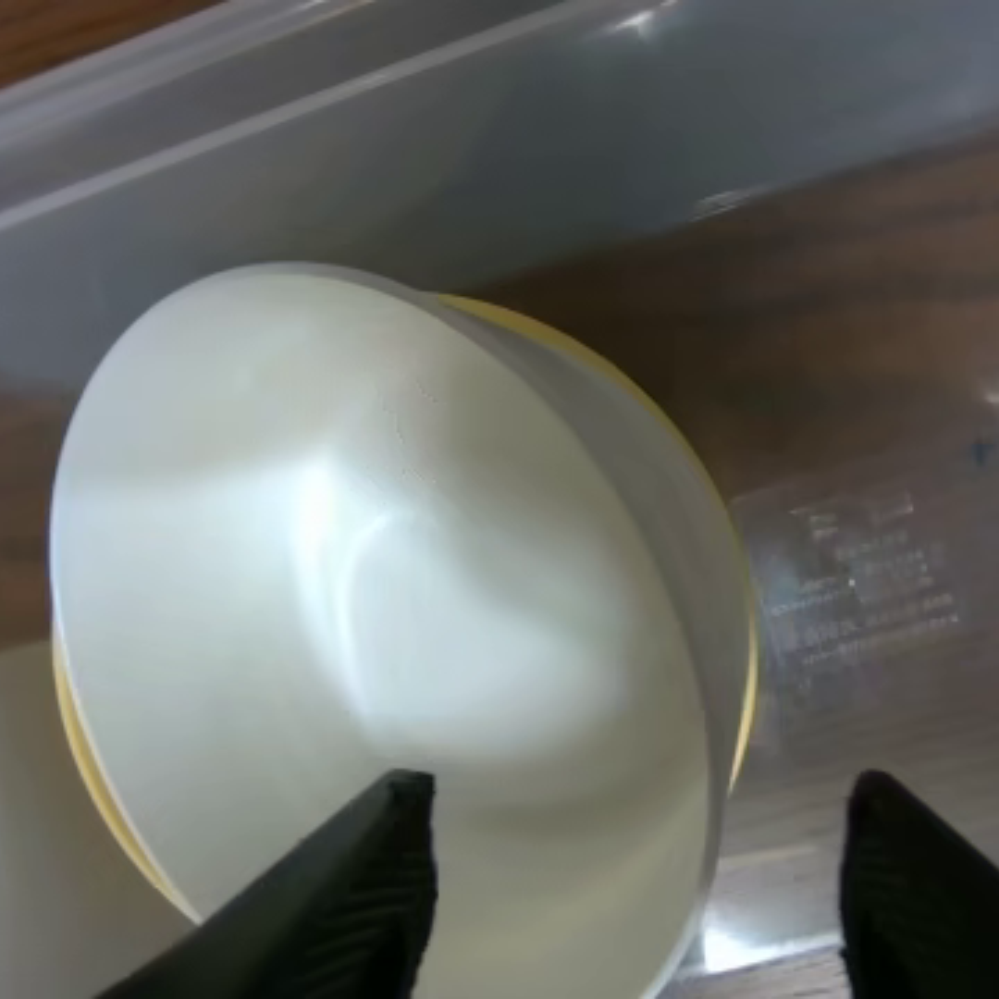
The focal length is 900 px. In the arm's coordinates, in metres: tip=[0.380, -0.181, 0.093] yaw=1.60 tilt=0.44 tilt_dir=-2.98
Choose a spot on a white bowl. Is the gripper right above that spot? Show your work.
White bowl: pixel (398, 567)
Spot straight below the gripper: (644, 679)
Offset right in the image ≈ -0.049 m
Offset up in the image ≈ 0.018 m
Image right, in the arm's axes = (cos(yaw), sin(yaw)) = (cos(1.60), sin(1.60)) = (-0.029, 1.000)
Image up, in the arm's axes = (-sin(yaw), cos(yaw)) = (-1.000, -0.029)
Move = offset right · image right + offset up · image up = -0.049 · (-0.029, 1.000) + 0.018 · (-1.000, -0.029) = (-0.017, -0.050) m
Target = tip + move = (0.380, -0.181) + (-0.017, -0.050) = (0.363, -0.231) m
Length of the move = √((-0.017)² + (-0.050)²) = 0.053 m
Lined up (within 0.02 m)? 0.053 ≥ 0.02, so no
